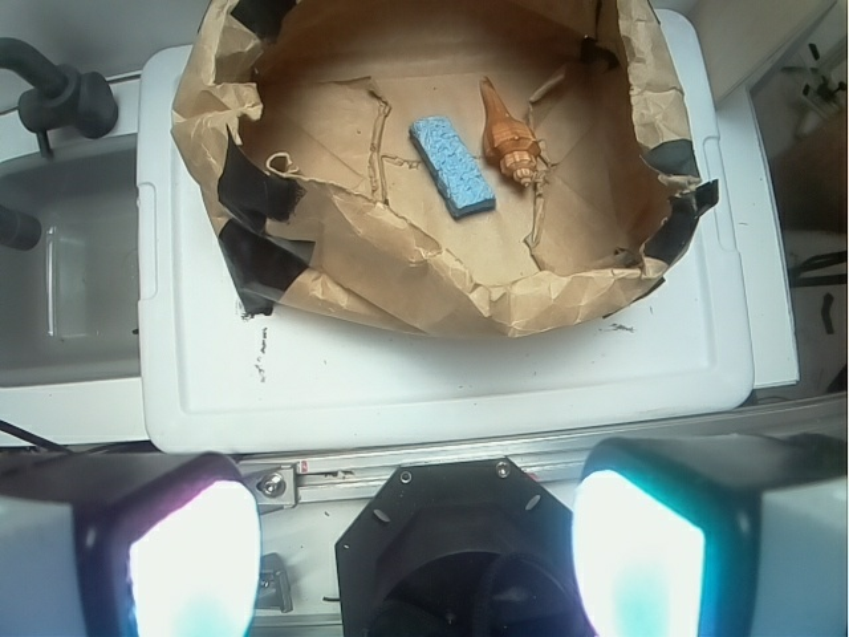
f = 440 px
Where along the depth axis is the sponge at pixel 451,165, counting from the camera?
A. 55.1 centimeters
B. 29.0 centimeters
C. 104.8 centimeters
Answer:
B. 29.0 centimeters
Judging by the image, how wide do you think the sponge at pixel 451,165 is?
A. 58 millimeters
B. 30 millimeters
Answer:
B. 30 millimeters
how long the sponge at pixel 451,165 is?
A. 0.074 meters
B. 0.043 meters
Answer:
A. 0.074 meters
